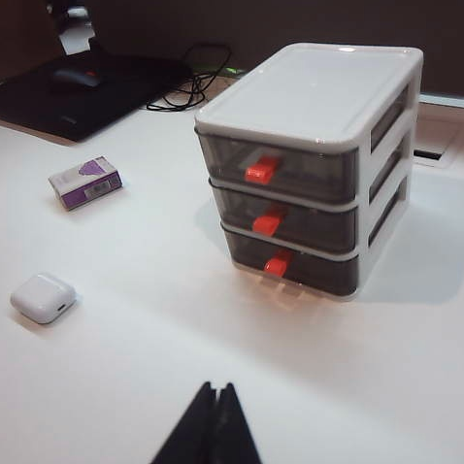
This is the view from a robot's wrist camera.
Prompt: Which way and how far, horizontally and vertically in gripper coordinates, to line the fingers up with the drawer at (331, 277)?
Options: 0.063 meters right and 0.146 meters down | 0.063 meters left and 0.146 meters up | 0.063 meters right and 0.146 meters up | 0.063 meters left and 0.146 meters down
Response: 0.063 meters right and 0.146 meters down

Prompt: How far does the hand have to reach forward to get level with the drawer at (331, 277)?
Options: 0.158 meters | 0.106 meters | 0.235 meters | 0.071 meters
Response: 0.235 meters

